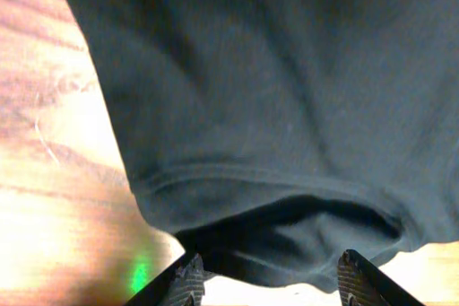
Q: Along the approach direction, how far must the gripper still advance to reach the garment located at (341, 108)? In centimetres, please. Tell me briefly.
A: About 7.0 cm, forward only.
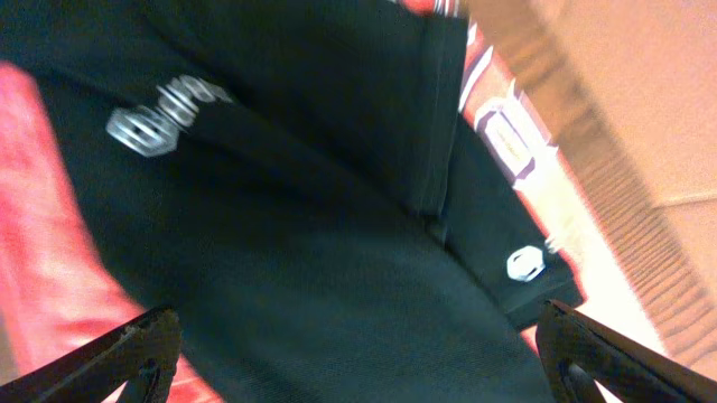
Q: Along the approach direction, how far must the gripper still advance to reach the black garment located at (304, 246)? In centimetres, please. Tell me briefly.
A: About 7.2 cm, forward only.
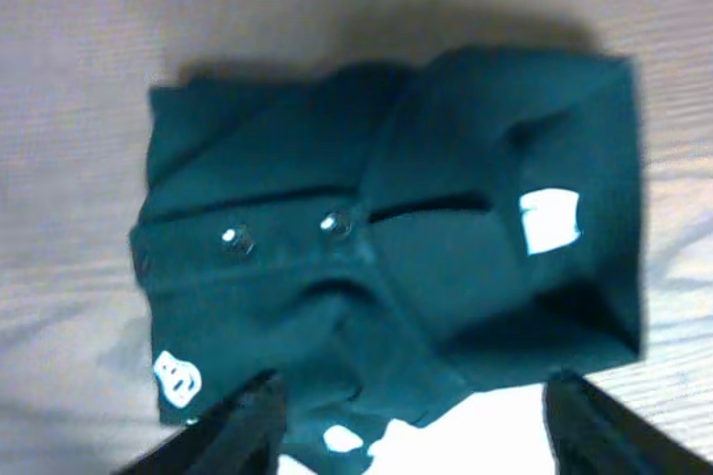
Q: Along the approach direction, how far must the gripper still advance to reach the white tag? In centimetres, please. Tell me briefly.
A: About 12.9 cm, forward only.
